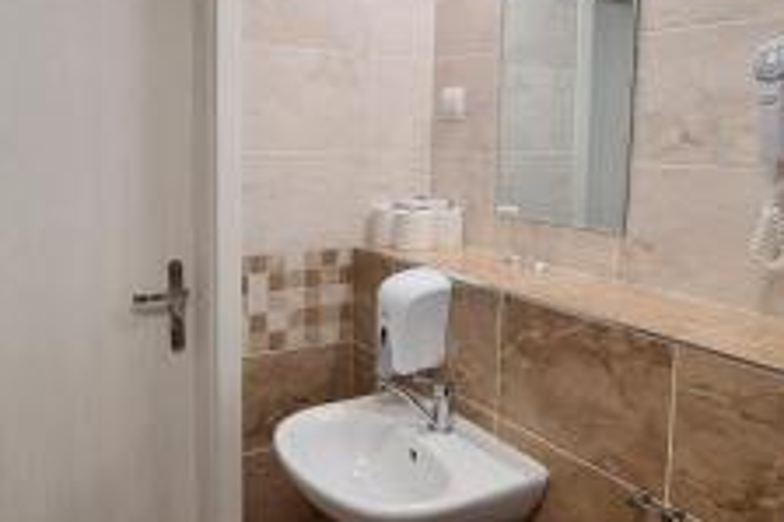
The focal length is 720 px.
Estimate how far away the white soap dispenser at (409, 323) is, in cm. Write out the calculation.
Endpoints: (414, 267), (414, 377)
True size ~ 24.4 cm
Size in pixels = 377 - 267 = 110 px
Depth = focal length * true size / size in pixels = 720 * 24.4 / 110 = 159.7 cm
